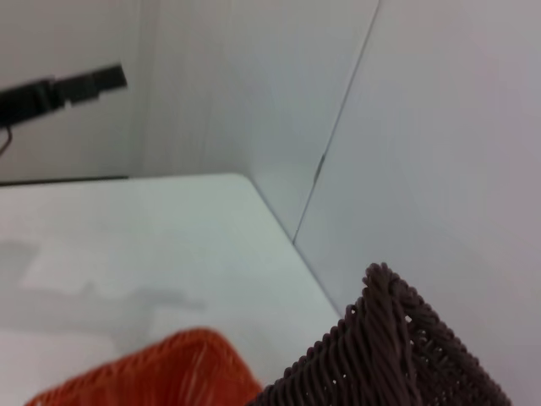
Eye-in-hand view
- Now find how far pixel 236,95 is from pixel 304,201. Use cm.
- 29.0 cm
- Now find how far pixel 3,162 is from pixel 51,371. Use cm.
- 125.1 cm
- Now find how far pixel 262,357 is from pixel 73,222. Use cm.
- 32.0 cm
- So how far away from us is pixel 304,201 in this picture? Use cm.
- 77.5 cm
